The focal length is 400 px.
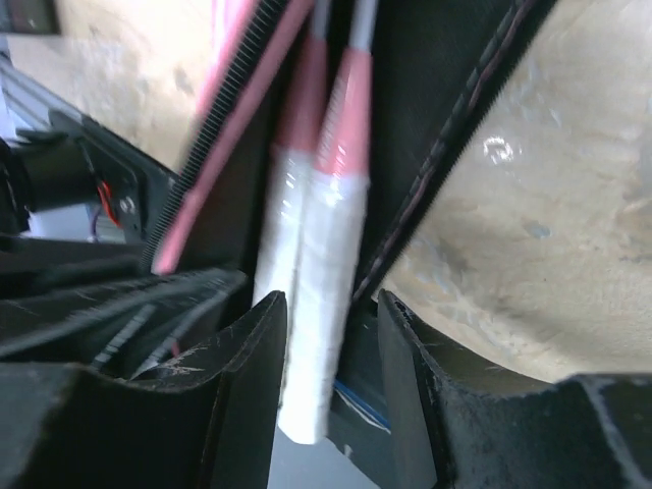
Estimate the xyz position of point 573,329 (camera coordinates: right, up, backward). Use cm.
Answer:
(9.0, -3.0, -14.9)

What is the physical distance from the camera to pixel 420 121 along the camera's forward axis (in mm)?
163

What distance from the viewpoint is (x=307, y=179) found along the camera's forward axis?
0.552ft

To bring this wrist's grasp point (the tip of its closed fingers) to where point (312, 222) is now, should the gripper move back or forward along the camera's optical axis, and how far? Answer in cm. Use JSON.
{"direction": "forward", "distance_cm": 2.3}

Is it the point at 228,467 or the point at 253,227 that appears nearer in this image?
the point at 228,467

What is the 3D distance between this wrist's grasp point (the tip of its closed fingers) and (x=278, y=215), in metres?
0.053

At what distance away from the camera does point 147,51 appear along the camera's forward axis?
28.6 centimetres

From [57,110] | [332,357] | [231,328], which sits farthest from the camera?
[57,110]

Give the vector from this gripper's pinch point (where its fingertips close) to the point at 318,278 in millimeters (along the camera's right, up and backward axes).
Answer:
(-6, 5, -34)

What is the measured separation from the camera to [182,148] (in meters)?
0.293

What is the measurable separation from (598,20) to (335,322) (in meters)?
0.151

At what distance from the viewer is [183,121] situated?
282 millimetres

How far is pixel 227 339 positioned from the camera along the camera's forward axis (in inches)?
3.74

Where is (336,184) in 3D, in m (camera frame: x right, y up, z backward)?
(0.001, 0.026, -0.159)

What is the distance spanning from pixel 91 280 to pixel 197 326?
0.057m

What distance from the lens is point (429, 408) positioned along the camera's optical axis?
6.7 cm

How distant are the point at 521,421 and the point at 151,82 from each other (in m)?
0.330

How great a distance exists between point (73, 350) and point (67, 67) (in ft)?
1.188

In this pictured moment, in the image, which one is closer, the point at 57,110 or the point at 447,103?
the point at 447,103

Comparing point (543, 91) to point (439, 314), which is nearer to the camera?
point (543, 91)

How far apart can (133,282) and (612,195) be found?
0.168 meters

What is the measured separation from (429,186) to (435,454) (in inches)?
4.93

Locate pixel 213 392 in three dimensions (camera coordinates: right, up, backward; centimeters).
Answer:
(-1.9, -2.2, -6.1)

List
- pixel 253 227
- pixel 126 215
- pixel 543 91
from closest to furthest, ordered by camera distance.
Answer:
pixel 543 91 < pixel 253 227 < pixel 126 215

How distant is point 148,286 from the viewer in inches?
5.84

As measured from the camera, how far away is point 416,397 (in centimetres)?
7.7

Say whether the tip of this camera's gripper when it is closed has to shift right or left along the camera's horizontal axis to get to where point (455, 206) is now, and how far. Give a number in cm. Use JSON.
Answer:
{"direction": "right", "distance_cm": 5.2}
